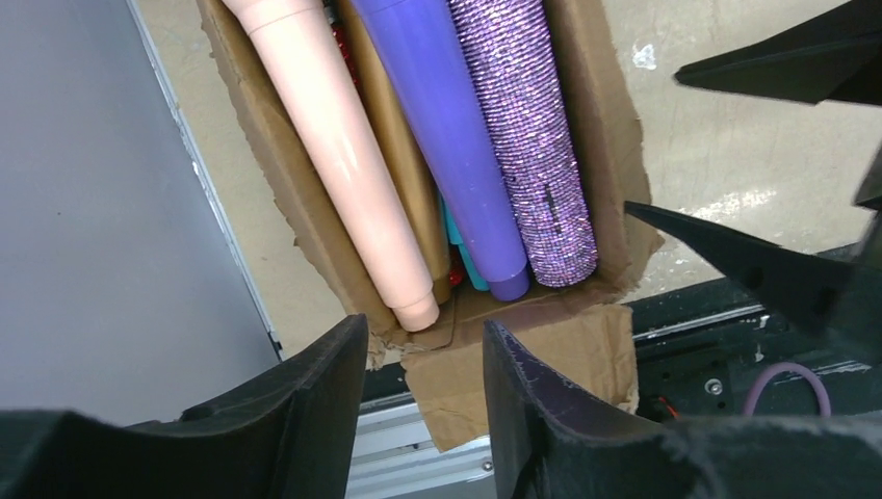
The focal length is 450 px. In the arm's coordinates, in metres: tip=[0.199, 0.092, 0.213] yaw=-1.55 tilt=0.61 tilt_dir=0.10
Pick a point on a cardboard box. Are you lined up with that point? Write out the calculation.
Cardboard box: at (574, 330)
Where the gripper would land if lowered straight down: (444, 244)
Error right in the picture ≈ 0.067 m
Error up in the picture ≈ -0.032 m
Picture right, in the arm's axes = (cos(yaw), sin(yaw)) = (cos(-1.55), sin(-1.55)) = (0.021, -1.000)
Picture up, in the arm's axes = (-sin(yaw), cos(yaw)) = (1.000, 0.021)
Move = error right × picture right + error up × picture up = 0.067 × (0.021, -1.000) + (-0.032) × (1.000, 0.021) = (-0.031, -0.068) m
New position = tip + move = (0.199, 0.092) + (-0.031, -0.068) = (0.168, 0.024) m
Length of the move = √((-0.031)² + (-0.068)²) = 0.075 m
Lined up (within 0.02 m)? 0.075 ≥ 0.02, so no
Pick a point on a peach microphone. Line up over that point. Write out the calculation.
Peach microphone: at (286, 26)
Where the gripper would land if lowered straight down: (444, 244)
Error right in the picture ≈ -0.064 m
Error up in the picture ≈ 0.105 m
Picture right, in the arm's axes = (cos(yaw), sin(yaw)) = (cos(-1.55), sin(-1.55)) = (0.021, -1.000)
Picture up, in the arm's axes = (-sin(yaw), cos(yaw)) = (1.000, 0.021)
Move = error right × picture right + error up × picture up = -0.064 × (0.021, -1.000) + 0.105 × (1.000, 0.021) = (0.104, 0.066) m
New position = tip + move = (0.199, 0.092) + (0.104, 0.066) = (0.303, 0.158) m
Length of the move = √(0.104² + 0.066²) = 0.123 m
Lined up before moving (within 0.02 m)? 0.123 ≥ 0.02, so no
